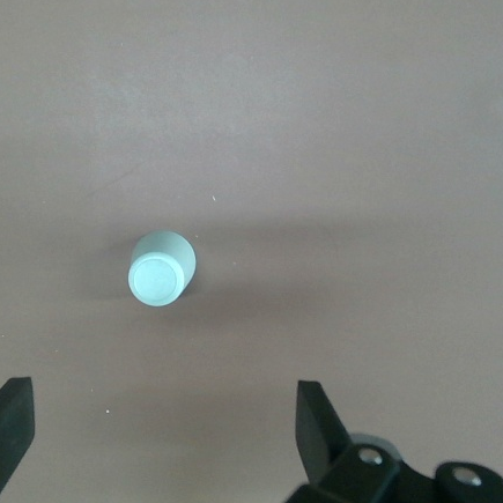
Estimate how far the light blue cup sits to the left or right of the gripper tips. (in cm) Leave out the unit. Use signs: + is right. -2.1
Distance from the jaw tips to the light blue cup along the approach axis (cm)? Leave out the unit. 28.0
